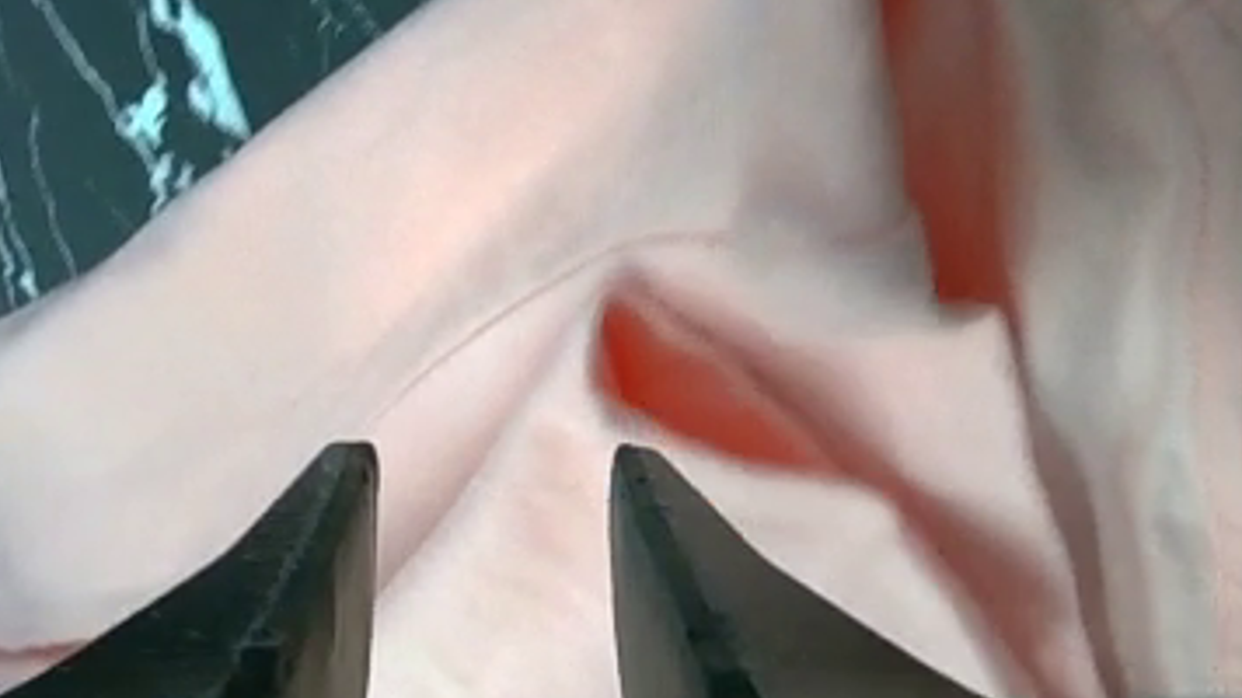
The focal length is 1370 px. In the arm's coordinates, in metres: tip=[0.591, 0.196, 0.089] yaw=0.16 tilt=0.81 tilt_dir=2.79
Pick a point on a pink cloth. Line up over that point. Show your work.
Pink cloth: pixel (866, 162)
Where the gripper would land: (759, 293)
Error right in the image: about 0.013 m
Error up in the image: about 0.023 m
Image right, in the arm's axes = (cos(yaw), sin(yaw)) = (cos(0.16), sin(0.16)) = (0.987, 0.159)
Image up, in the arm's axes = (-sin(yaw), cos(yaw)) = (-0.159, 0.987)
Move = error right * image right + error up * image up = 0.013 * (0.987, 0.159) + 0.023 * (-0.159, 0.987) = (0.009, 0.025) m
Goal = tip + move = (0.591, 0.196) + (0.009, 0.025) = (0.600, 0.221) m
Length of the move = sqrt(0.009^2 + 0.025^2) = 0.027 m
Lined up before the move (within 0.02 m)? 0.027 >= 0.02, so no
